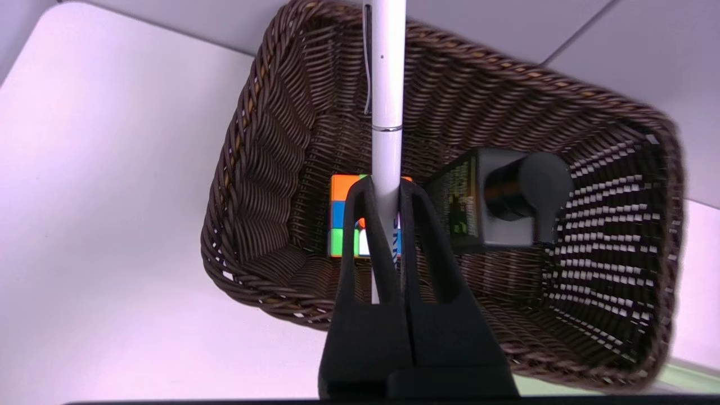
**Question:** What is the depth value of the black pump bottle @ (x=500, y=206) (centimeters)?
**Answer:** 20.3

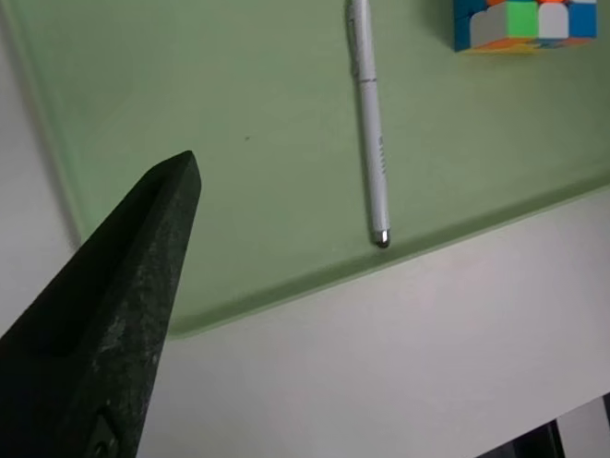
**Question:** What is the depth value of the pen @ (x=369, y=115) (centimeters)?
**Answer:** 32.4

